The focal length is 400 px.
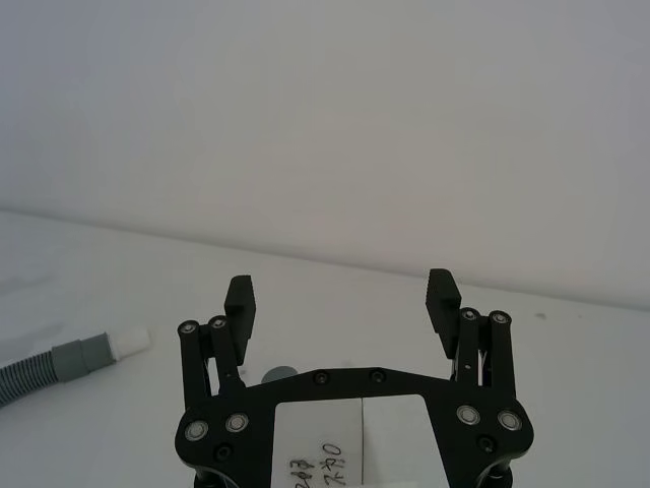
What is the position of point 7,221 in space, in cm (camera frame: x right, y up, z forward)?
(-37.6, 2.7, 46.4)

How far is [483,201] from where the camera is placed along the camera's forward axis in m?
0.371

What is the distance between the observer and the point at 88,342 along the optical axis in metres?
0.290

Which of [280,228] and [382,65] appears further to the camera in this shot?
[280,228]

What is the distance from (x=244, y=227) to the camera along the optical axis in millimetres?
447

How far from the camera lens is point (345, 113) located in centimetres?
36.0

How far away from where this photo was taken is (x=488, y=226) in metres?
0.380

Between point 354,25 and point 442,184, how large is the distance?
0.157m

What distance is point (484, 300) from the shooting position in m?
0.383

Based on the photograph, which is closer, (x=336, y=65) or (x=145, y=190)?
(x=336, y=65)

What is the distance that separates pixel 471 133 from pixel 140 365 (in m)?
0.331

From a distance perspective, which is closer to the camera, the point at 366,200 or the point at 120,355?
the point at 120,355

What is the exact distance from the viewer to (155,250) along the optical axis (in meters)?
0.429

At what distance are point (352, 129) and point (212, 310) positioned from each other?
8.16 inches

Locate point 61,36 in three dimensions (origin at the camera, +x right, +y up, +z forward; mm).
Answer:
(-256, 200, 380)

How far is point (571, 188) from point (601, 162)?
0.100 feet

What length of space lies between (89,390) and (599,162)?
44.0cm

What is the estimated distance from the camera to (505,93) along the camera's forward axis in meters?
0.324

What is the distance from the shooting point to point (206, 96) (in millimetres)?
382

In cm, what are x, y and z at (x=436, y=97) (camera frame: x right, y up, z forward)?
(9.2, 12.4, 33.6)

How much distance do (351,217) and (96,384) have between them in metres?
0.263
